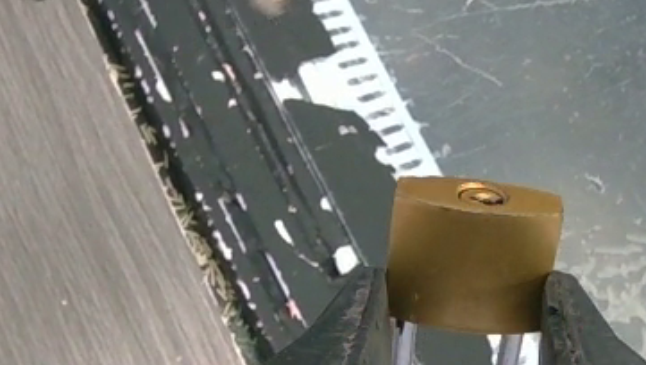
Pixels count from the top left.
dist pixel (x=52, y=348) to pixel (x=278, y=24) in cm? 19.9 centimetres.
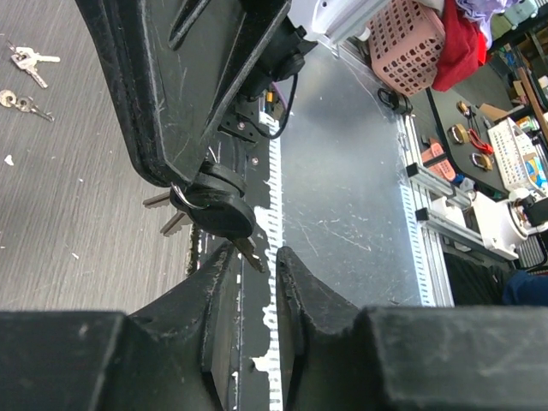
dist pixel (x=111, y=208) to pixel (x=199, y=282) in cm? 31.6 centimetres.
